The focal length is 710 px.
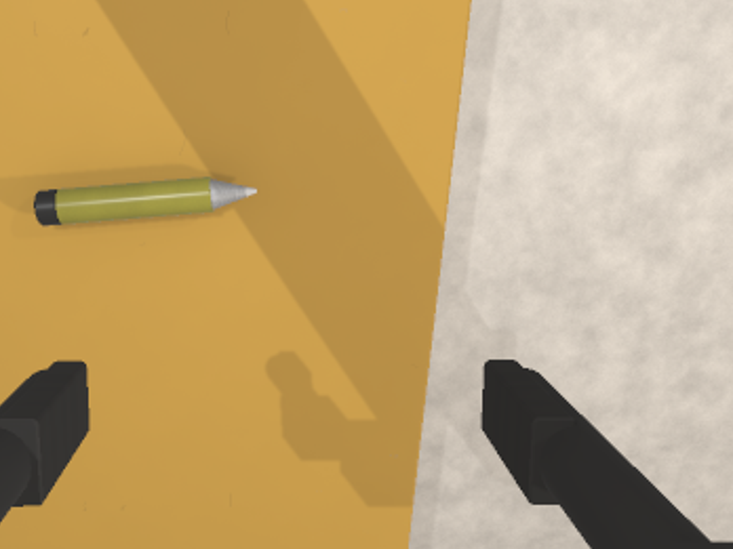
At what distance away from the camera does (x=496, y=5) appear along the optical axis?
1.031 meters

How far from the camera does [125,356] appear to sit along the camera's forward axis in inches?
15.83

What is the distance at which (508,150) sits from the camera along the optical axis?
1.126 m

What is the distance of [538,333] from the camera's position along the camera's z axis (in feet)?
4.178

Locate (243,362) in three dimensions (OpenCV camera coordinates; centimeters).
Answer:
(-7.3, 5.2, 41.4)

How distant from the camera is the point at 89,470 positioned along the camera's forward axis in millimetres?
432

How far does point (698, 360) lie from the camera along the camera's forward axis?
1341mm

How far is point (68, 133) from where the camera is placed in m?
0.345

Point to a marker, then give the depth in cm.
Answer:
(135, 200), 34.6 cm

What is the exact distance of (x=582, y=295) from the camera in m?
1.253
